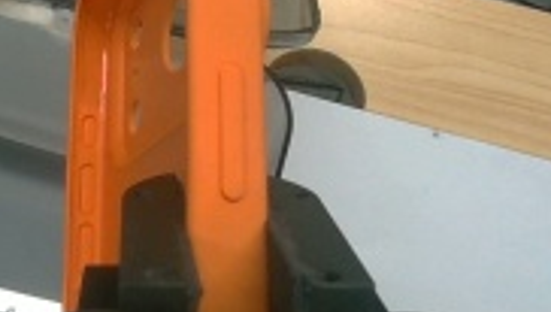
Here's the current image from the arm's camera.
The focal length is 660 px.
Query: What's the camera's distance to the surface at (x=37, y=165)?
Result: From the viewpoint of this photo, the surface at (x=37, y=165) is 255 mm away.
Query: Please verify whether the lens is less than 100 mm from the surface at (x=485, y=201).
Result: Nope
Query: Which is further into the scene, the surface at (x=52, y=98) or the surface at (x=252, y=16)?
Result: Given the surface at (x=52, y=98) and the surface at (x=252, y=16), the farther one from the lens is the surface at (x=52, y=98).
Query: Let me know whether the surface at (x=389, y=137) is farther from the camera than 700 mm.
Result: Nope
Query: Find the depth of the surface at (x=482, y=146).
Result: The surface at (x=482, y=146) appears at a camera distance of 303 mm.
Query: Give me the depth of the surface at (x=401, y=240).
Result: The picture puts the surface at (x=401, y=240) at a depth of 276 mm.
